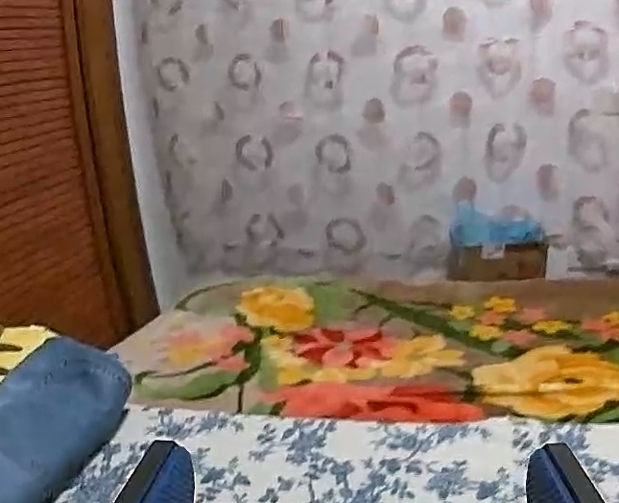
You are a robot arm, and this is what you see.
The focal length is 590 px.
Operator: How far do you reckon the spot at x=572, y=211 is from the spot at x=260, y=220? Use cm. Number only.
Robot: 122.6
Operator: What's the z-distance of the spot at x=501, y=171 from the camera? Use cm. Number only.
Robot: 206.9
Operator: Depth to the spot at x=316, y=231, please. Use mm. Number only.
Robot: 2382
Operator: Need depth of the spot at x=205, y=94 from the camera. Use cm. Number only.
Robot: 233.7
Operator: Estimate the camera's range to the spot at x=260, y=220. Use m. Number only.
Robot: 2.448
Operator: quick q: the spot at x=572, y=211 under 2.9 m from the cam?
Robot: yep
